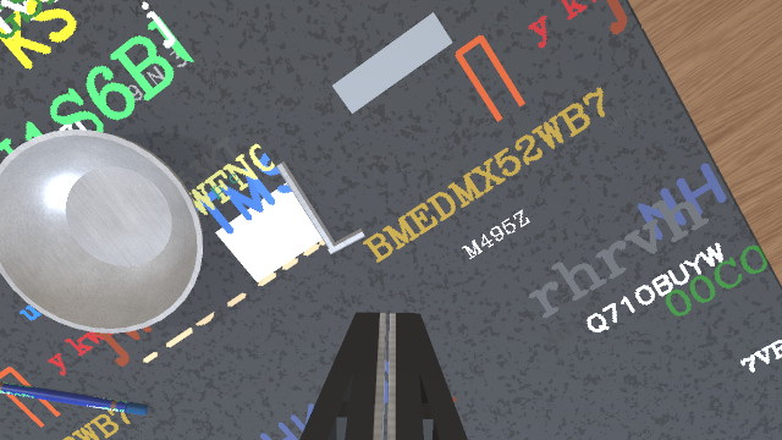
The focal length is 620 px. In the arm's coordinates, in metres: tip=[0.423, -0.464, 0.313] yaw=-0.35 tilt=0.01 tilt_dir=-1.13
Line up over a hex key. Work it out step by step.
Hex key: at (314, 216)
Spot straight below the gripper: (389, 117)
Offset right in the picture: about -0.043 m
Offset up in the picture: about -0.058 m
Picture right, in the arm's axes = (cos(yaw), sin(yaw)) = (cos(-0.35), sin(-0.35)) = (0.939, -0.343)
Picture up, in the arm's axes = (-sin(yaw), cos(yaw)) = (0.343, 0.939)
Move = offset right * picture right + offset up * picture up = -0.043 * (0.939, -0.343) + (-0.058) * (0.343, 0.939) = (-0.060, -0.040) m
Target = tip + move = (0.423, -0.464) + (-0.060, -0.040) = (0.363, -0.504) m
Length of the move = sqrt((-0.060)^2 + (-0.040)^2) = 0.072 m
Lined up before moving (within 0.02 m)? 0.072 >= 0.02, so no
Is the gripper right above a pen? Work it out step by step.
Pen: at (72, 399)
Spot straight below the gripper: (389, 117)
Offset right in the picture: about -0.204 m
Offset up in the picture: about -0.186 m
Picture right, in the arm's axes = (cos(yaw), sin(yaw)) = (cos(-0.35), sin(-0.35)) = (0.939, -0.343)
Picture up, in the arm's axes = (-sin(yaw), cos(yaw)) = (0.343, 0.939)
Move = offset right * picture right + offset up * picture up = -0.204 * (0.939, -0.343) + (-0.186) * (0.343, 0.939) = (-0.255, -0.105) m
Target = tip + move = (0.423, -0.464) + (-0.255, -0.105) = (0.168, -0.569) m
Length of the move = sqrt((-0.255)^2 + (-0.105)^2) = 0.276 m
Lined up (within 0.02 m)? 0.276 >= 0.02, so no
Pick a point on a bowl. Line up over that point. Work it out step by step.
Bowl: at (97, 231)
Spot straight below the gripper: (389, 117)
Offset right in the picture: about -0.174 m
Offset up in the picture: about -0.070 m
Picture right, in the arm's axes = (cos(yaw), sin(yaw)) = (cos(-0.35), sin(-0.35)) = (0.939, -0.343)
Picture up, in the arm's axes = (-sin(yaw), cos(yaw)) = (0.343, 0.939)
Move = offset right * picture right + offset up * picture up = -0.174 * (0.939, -0.343) + (-0.070) * (0.343, 0.939) = (-0.187, -0.006) m
Target = tip + move = (0.423, -0.464) + (-0.187, -0.006) = (0.236, -0.470) m
Length of the move = sqrt((-0.187)^2 + (-0.006)^2) = 0.187 m
Lined up before moving (within 0.02 m)? 0.187 >= 0.02, so no
